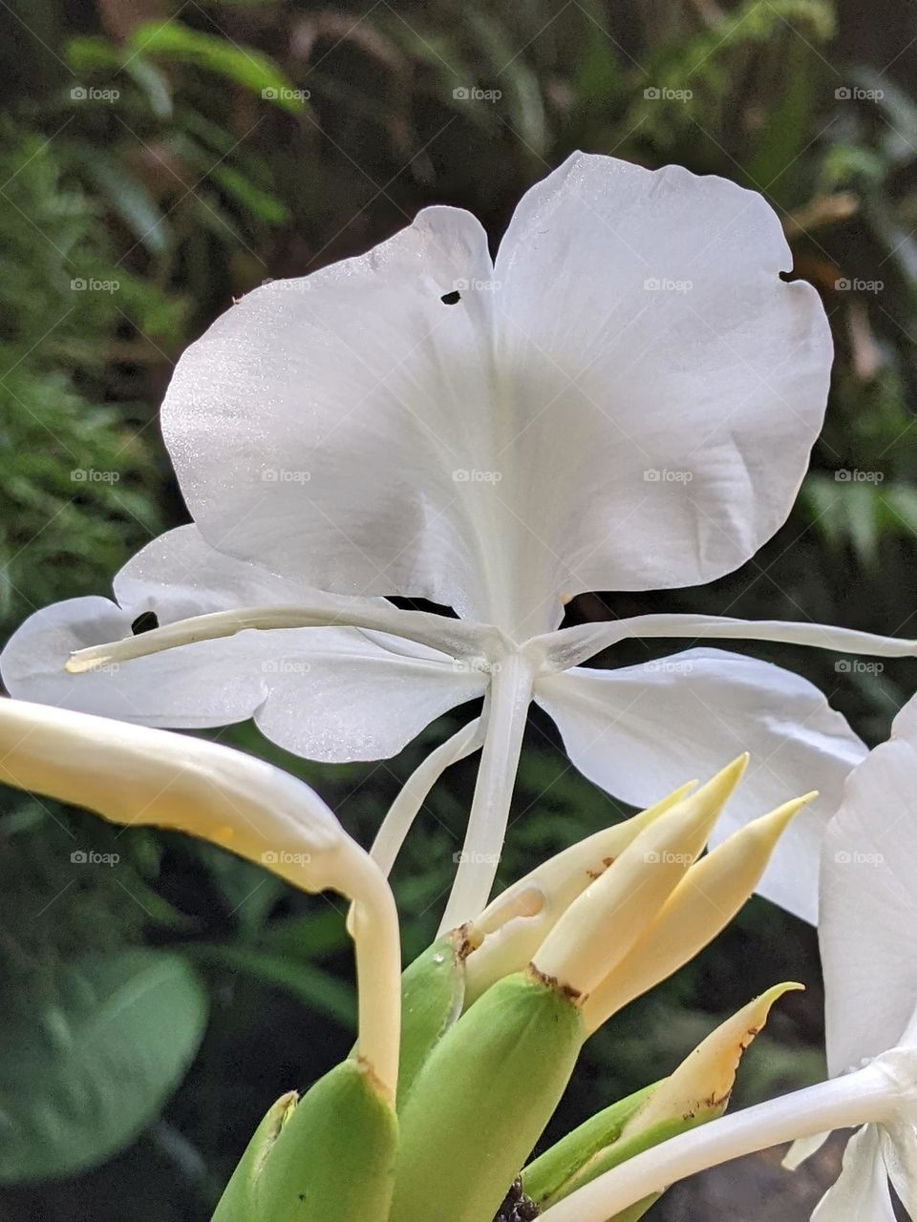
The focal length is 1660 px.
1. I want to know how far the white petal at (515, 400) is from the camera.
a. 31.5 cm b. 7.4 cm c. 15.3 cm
c
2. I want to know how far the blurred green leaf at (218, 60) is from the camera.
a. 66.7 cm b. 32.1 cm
b
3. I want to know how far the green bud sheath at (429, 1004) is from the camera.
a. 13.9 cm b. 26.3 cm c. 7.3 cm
a
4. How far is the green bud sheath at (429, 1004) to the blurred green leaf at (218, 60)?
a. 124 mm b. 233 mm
b
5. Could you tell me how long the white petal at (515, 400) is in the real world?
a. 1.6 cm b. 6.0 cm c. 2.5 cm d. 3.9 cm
b
